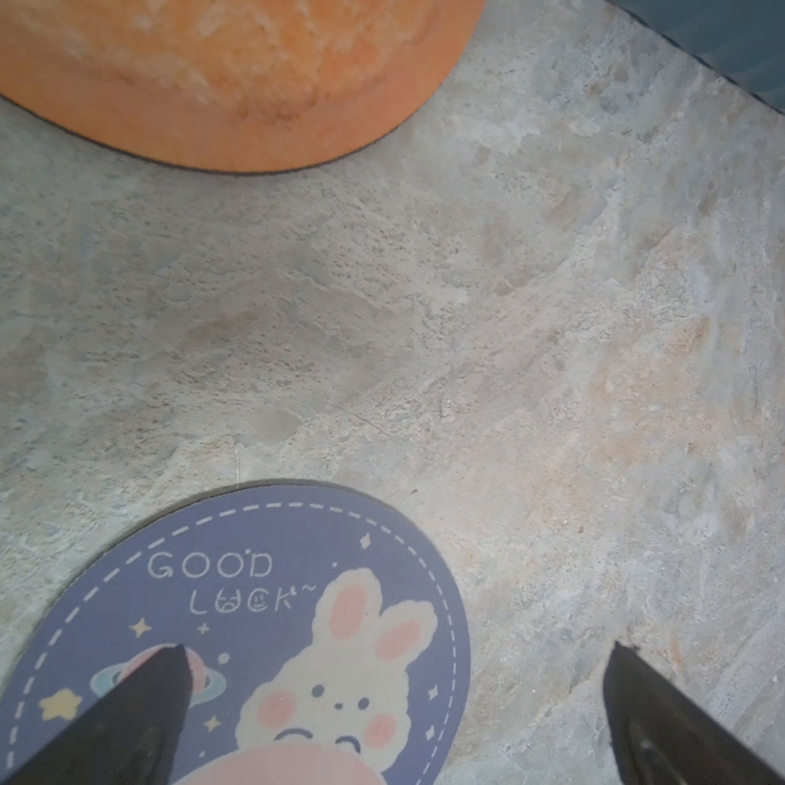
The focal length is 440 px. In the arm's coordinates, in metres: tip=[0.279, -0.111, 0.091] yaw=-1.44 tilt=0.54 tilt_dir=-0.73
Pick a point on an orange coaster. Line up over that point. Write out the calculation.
Orange coaster: pixel (195, 68)
Where the gripper would land: (318, 521)
Error right in the picture ≈ -0.034 m
Error up in the picture ≈ 0.139 m
Picture right, in the arm's axes = (cos(yaw), sin(yaw)) = (cos(-1.44), sin(-1.44)) = (0.130, -0.991)
Picture up, in the arm's axes = (-sin(yaw), cos(yaw)) = (0.991, 0.130)
Move = error right × picture right + error up × picture up = -0.034 × (0.130, -0.991) + 0.139 × (0.991, 0.130) = (0.133, 0.052) m
Goal = tip + move = (0.279, -0.111) + (0.133, 0.052) = (0.412, -0.059) m
Distance to move = √(0.133² + 0.052²) = 0.143 m
Lined up already (within 0.02 m)? 0.143 ≥ 0.02, so no
